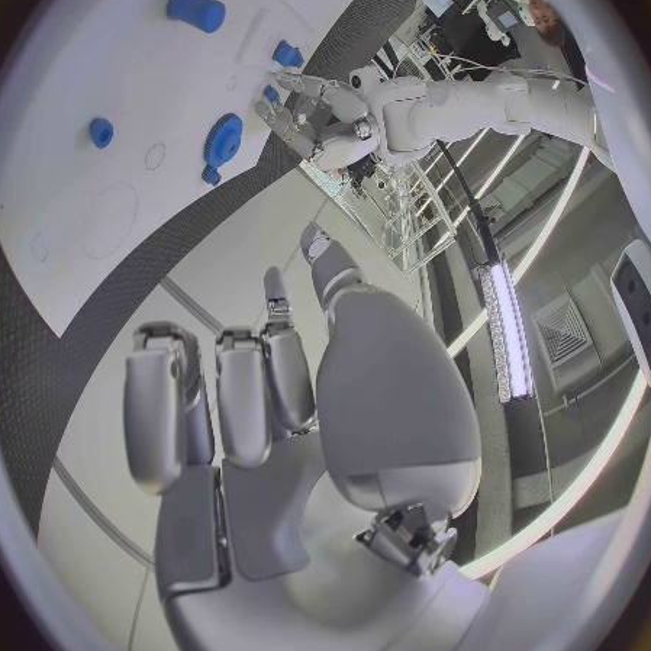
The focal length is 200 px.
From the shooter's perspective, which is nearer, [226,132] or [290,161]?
[226,132]

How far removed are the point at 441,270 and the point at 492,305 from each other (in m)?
2.842

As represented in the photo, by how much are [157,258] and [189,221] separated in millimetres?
71

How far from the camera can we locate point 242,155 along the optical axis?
269 mm

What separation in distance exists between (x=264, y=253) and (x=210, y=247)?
316 mm

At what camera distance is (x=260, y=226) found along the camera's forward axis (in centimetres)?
107.8

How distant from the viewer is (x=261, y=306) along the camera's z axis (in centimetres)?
108.5

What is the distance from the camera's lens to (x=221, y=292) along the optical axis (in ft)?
3.261

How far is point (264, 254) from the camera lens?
1.092 metres

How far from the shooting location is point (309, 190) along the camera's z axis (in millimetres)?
1200

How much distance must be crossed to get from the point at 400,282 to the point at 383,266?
0.190m

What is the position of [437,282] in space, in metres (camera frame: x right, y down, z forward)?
(1.839, -0.561, 2.891)

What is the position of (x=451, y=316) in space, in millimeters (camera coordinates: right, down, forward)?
(1801, -87, 2463)

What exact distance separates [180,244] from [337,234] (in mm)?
1093

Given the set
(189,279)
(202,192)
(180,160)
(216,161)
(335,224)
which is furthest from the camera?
(335,224)

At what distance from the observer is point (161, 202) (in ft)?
0.516

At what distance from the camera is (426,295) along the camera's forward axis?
2.710 meters

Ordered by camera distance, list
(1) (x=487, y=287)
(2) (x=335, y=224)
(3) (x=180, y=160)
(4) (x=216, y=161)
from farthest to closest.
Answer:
(2) (x=335, y=224) → (1) (x=487, y=287) → (4) (x=216, y=161) → (3) (x=180, y=160)

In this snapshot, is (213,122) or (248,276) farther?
(248,276)

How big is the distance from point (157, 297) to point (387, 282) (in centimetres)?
146.1

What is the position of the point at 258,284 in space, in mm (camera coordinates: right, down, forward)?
(-385, -186, 1082)

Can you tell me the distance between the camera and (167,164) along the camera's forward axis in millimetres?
131

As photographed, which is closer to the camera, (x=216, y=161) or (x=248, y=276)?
(x=216, y=161)
